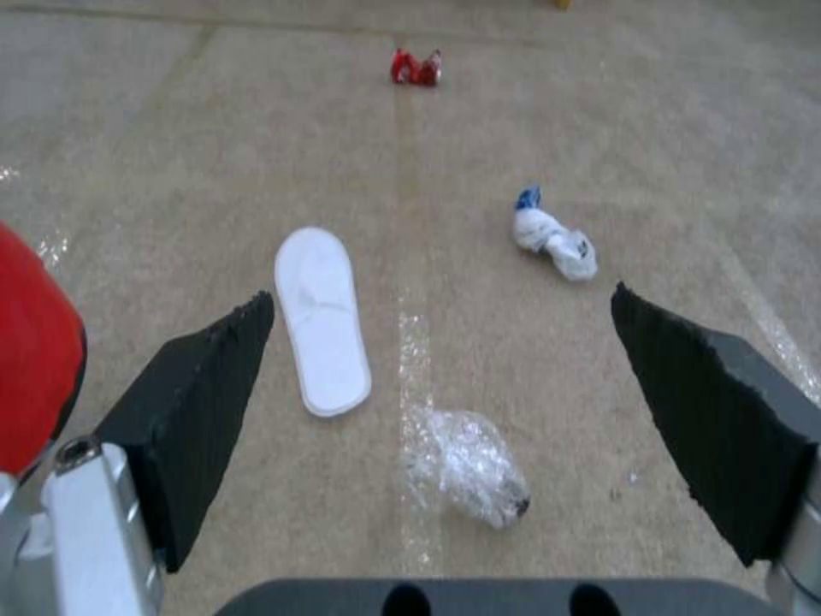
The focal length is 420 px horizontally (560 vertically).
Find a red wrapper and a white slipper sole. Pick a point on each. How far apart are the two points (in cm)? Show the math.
Red wrapper: at (416, 67), depth ~ 99.8 cm
White slipper sole: at (323, 317), depth ~ 57.4 cm
Offset in the image plane ~ 46.7 cm
Depth offset = 99.8 - 57.4 = 42.4 cm
Straight-line distance = sqrt(offset in the image plane**2 + depth offset**2) = sqrt(46.7**2 + 42.4**2) = 63.1 cm
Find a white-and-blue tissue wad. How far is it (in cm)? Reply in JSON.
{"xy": [552, 239], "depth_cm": 64.4}
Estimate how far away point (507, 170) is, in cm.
83.0
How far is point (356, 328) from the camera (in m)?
0.57
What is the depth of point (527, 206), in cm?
69.9
